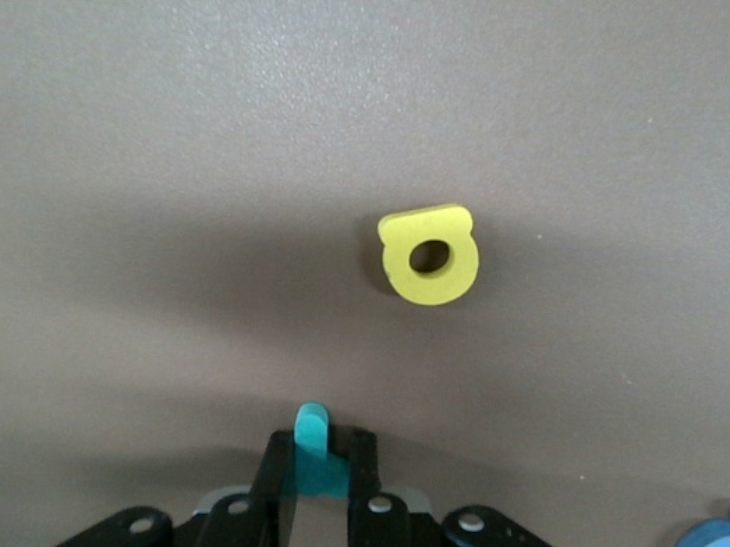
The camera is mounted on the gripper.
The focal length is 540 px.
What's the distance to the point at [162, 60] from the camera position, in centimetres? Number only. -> 13.6
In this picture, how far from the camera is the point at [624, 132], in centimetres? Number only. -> 14.5
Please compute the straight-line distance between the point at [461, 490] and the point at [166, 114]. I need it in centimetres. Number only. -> 13.7
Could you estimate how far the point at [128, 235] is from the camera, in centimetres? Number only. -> 14.4
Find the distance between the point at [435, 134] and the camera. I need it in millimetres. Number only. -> 143
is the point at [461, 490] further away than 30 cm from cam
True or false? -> False
